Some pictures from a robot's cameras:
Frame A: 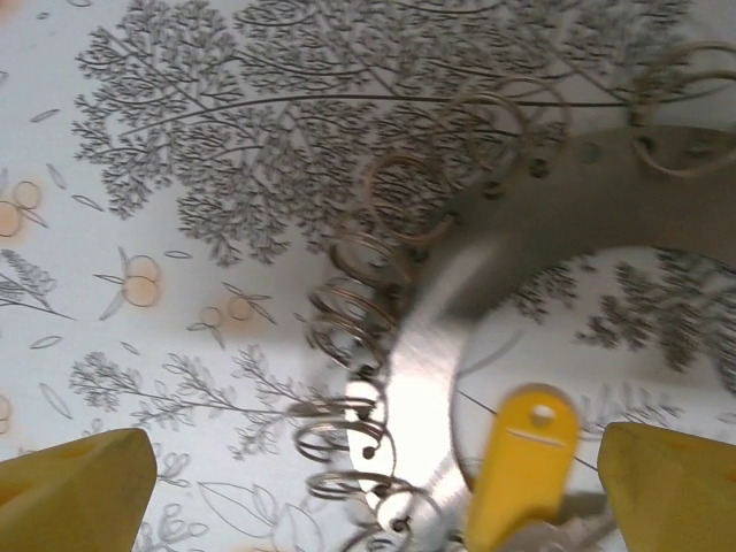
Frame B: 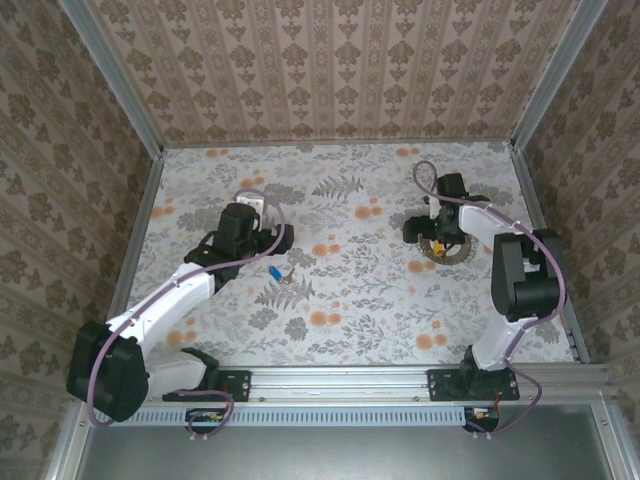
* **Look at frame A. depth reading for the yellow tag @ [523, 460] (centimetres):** 11.5
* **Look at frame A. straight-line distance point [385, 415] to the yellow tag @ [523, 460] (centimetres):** 3.7
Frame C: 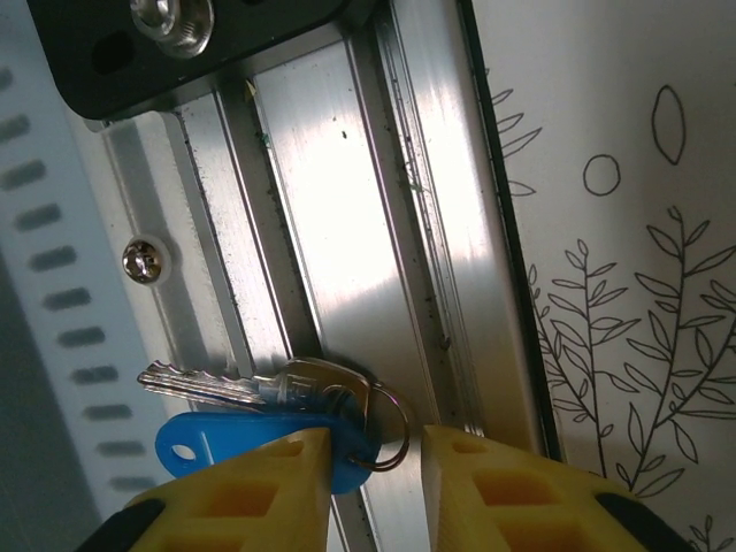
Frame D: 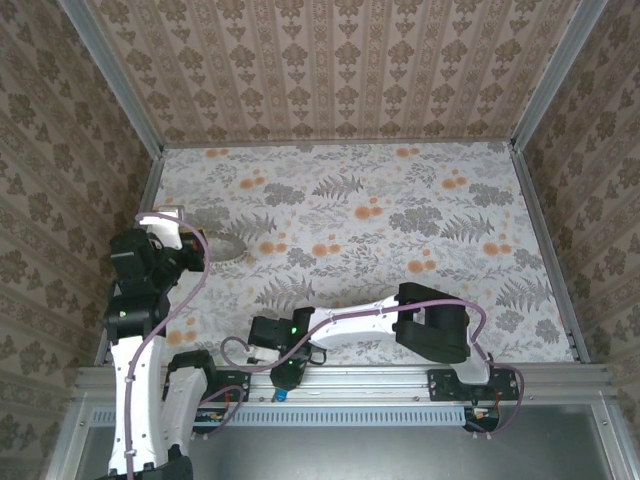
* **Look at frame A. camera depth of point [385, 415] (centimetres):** 12.1
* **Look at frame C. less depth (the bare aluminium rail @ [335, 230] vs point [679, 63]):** point [679, 63]
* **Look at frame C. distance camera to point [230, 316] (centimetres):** 10.1
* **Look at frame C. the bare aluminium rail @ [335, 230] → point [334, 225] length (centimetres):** 0.1
